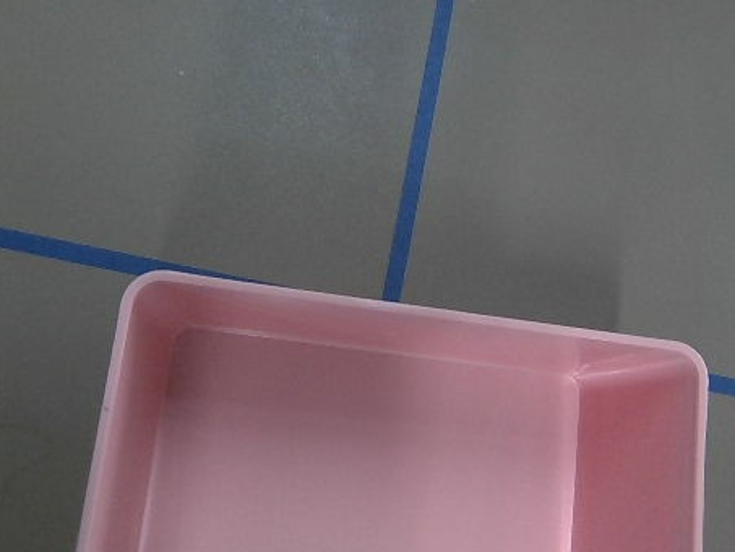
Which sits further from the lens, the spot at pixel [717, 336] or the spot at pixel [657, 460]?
the spot at pixel [717, 336]
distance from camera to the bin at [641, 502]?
350 millimetres
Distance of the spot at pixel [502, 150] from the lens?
434 millimetres
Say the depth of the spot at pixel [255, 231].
404 millimetres
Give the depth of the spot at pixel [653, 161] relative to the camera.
448 millimetres
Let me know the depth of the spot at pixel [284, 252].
404 millimetres
